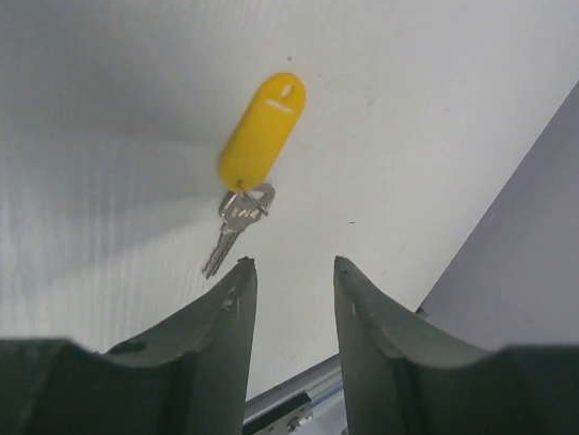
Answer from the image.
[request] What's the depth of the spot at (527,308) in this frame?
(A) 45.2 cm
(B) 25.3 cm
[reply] A
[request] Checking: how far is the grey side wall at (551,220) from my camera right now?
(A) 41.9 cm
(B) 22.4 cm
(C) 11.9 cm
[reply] A
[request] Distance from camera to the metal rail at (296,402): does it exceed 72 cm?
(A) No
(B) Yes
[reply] A
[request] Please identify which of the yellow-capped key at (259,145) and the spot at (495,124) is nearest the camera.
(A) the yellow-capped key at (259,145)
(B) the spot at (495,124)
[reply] A
